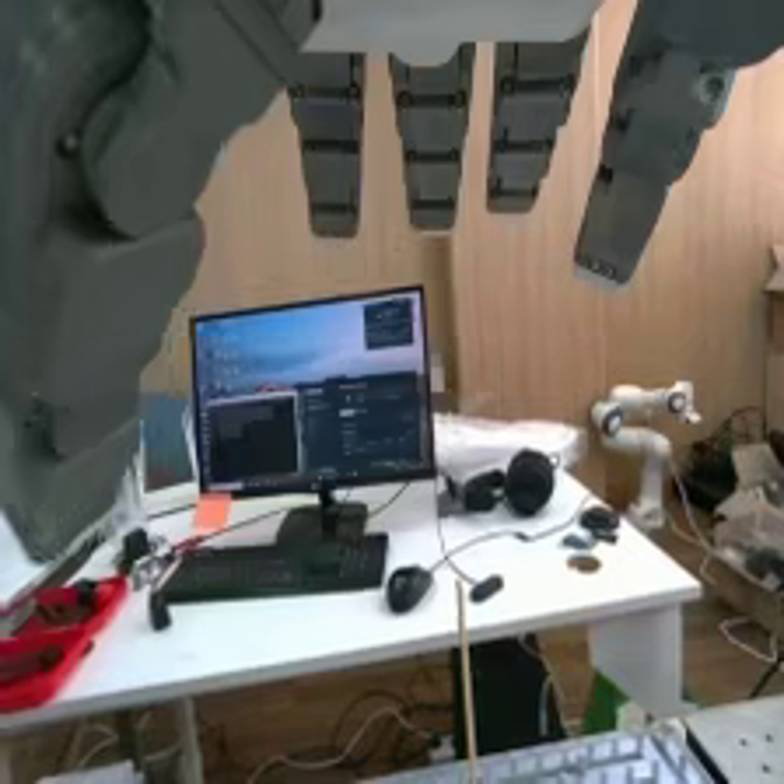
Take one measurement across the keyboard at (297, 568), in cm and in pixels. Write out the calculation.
Real size ≈ 43.0 cm
Edges: (168, 579), (381, 562)
Size in pixels = √((381 - 168)² + (579 - 562)²) = 214 px
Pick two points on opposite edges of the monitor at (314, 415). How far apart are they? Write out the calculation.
Real size ≈ 53.3 cm
Edges: (199, 425), (429, 407)
Size in pixels = √((429 - 199)² + (425 - 407)²) = 231 px
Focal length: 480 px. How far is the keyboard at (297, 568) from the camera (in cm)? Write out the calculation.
Distance from the camera = focal length × real size / size in pixels = 480 × 43.0 / 214 = 96.4 cm
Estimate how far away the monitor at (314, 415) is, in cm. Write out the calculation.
Distance from the camera = focal length × real size / size in pixels = 480 × 53.3 / 231 = 110.8 cm
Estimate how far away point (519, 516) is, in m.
1.05
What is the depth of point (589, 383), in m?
2.69
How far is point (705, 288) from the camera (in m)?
2.75
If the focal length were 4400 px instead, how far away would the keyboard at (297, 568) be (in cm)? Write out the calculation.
Distance from the camera = focal length × real size / size in pixels = 4400 × 43.0 / 214 = 884.1 cm
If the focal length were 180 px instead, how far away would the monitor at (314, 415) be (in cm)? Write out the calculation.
Distance from the camera = focal length × real size / size in pixels = 180 × 53.3 / 231 = 41.5 cm
